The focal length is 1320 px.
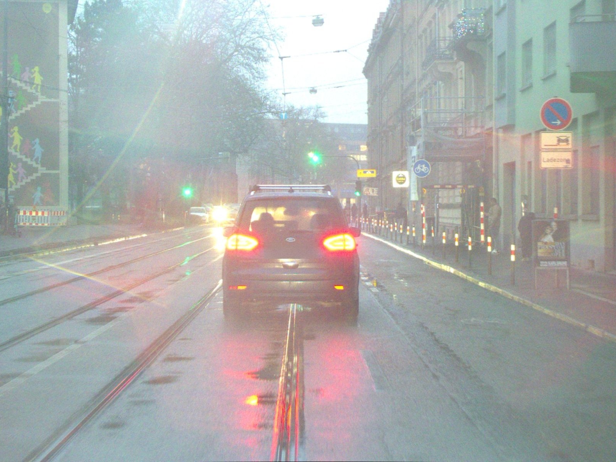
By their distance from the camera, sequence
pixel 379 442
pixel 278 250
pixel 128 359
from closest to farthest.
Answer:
pixel 379 442, pixel 128 359, pixel 278 250

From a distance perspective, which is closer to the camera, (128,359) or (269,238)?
(128,359)

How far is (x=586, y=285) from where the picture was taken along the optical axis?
23945 millimetres

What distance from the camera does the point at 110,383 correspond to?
11.5m

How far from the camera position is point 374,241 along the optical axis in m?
16.7

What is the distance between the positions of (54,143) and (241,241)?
63417 millimetres

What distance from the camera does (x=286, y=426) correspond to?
54.7 feet

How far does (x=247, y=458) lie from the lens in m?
8.06

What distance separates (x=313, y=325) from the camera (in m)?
16.7

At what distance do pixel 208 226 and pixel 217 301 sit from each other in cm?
95

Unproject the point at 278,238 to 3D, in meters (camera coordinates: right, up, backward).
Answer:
(-0.37, -0.10, -16.72)

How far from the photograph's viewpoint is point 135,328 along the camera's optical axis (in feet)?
54.2

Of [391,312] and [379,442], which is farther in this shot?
[391,312]

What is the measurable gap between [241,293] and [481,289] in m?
8.62

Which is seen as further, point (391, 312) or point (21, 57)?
point (21, 57)

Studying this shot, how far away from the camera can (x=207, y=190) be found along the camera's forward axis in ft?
54.6

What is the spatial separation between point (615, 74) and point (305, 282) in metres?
9.67

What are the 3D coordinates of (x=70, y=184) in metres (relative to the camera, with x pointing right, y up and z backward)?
(-14.12, 2.71, -78.52)

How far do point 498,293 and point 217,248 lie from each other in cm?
877

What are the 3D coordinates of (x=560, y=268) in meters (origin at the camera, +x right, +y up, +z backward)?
(4.55, -0.66, -23.76)

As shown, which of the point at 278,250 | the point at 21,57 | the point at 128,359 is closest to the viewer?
the point at 128,359

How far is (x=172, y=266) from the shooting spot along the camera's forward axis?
54.7 ft

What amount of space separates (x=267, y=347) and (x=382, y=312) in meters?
1.51
